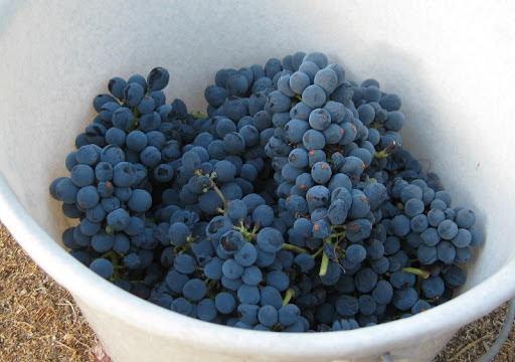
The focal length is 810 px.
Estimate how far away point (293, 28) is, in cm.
53.9
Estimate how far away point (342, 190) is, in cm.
40.7
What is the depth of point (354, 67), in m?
0.538
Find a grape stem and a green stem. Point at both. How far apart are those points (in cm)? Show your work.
Grape stem: pixel (325, 258), depth ≈ 41.4 cm
Green stem: pixel (219, 195), depth ≈ 43.8 cm
Offset across the image ≈ 6.4 cm
Depth offset = 43.8 - 41.4 = 2.4 cm
Straight-line distance = √(offset across the image² + depth offset²) = √(6.4² + 2.4²) = 6.8 cm
